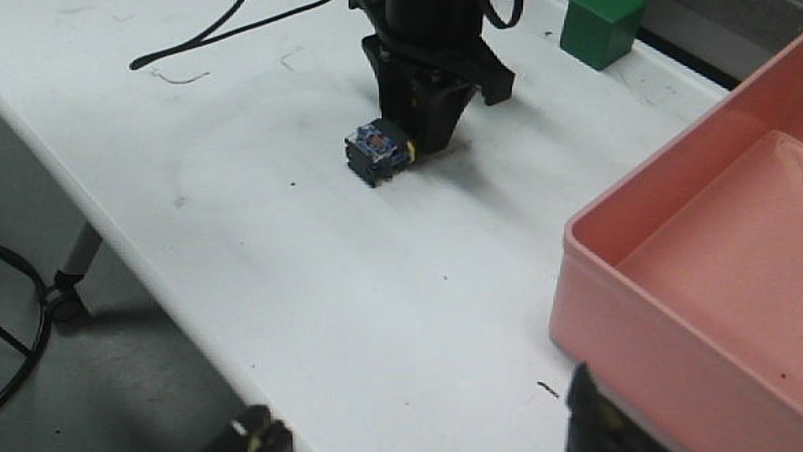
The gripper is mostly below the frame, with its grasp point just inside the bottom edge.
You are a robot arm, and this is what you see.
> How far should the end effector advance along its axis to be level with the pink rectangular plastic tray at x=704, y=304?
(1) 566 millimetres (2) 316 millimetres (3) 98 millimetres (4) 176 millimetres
(2) 316 millimetres
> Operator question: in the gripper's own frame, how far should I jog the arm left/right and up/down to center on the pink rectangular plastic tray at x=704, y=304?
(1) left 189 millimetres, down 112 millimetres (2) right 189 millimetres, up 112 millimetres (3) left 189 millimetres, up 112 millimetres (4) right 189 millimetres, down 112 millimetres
(4) right 189 millimetres, down 112 millimetres
